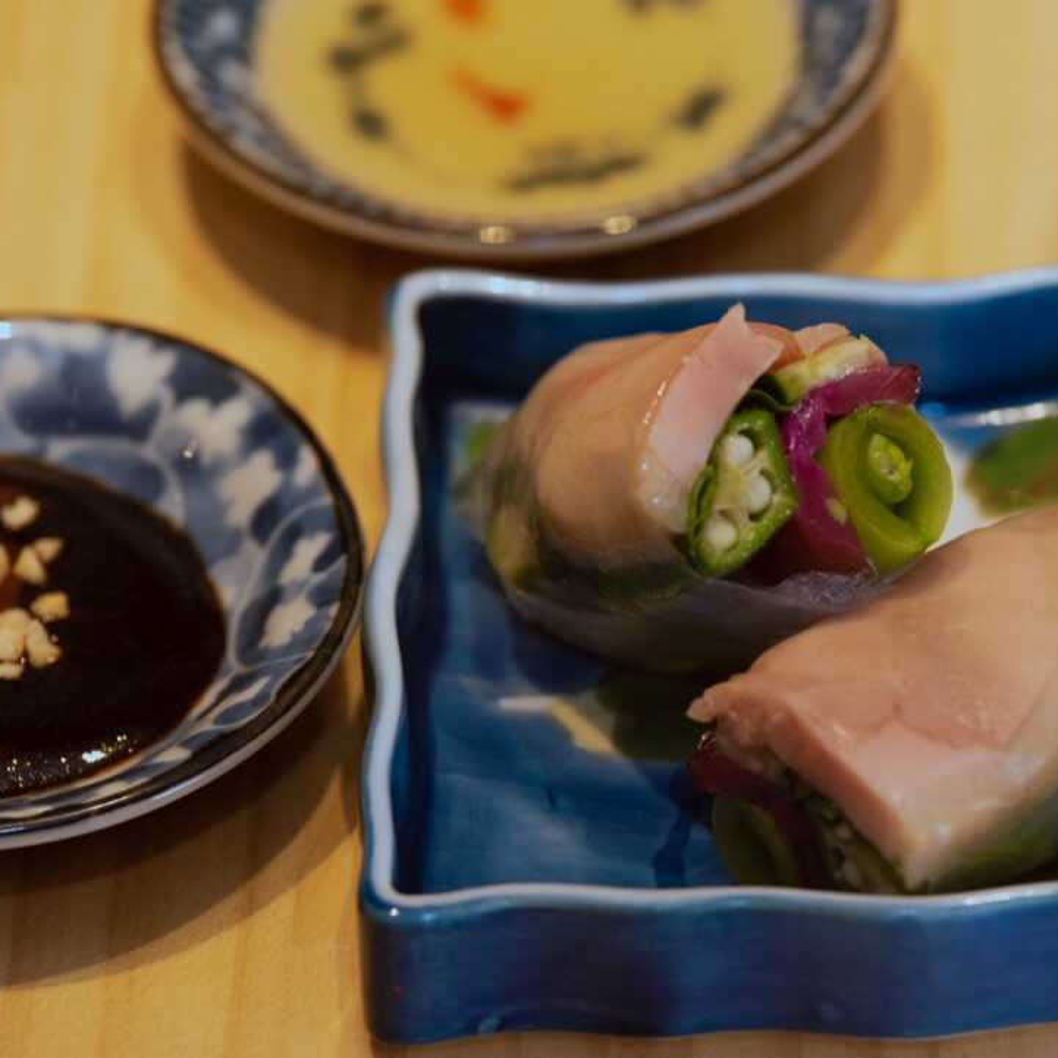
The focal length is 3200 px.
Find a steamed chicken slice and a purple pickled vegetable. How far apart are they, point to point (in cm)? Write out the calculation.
Steamed chicken slice: at (948, 687), depth ≈ 43.4 cm
Purple pickled vegetable: at (810, 477), depth ≈ 44.4 cm
Difference across the image ≈ 3.4 cm
Depth difference = 44.4 - 43.4 = 1.0 cm
Distance = sqrt(difference across the image^2 + depth difference^2) = sqrt(3.4^2 + 1.0^2) = 3.5 cm
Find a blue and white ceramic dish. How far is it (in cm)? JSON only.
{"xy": [599, 778], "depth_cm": 46.9}
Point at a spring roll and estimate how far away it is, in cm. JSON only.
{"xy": [1005, 681], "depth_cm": 43.4}
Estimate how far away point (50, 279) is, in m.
0.584
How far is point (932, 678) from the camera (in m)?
0.435
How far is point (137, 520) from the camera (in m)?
0.507
